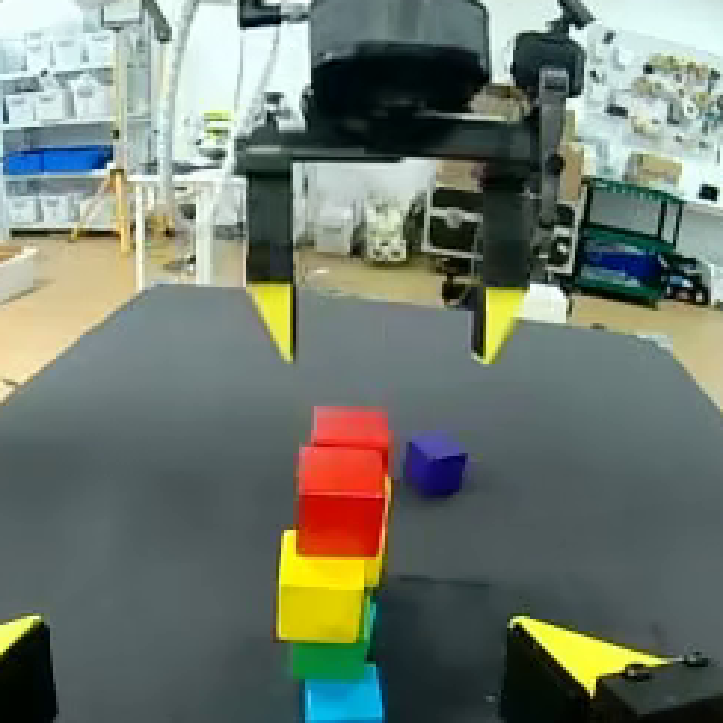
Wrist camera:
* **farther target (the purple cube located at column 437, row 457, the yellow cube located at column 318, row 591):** The purple cube.
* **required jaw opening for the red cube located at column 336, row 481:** 2.9 centimeters.
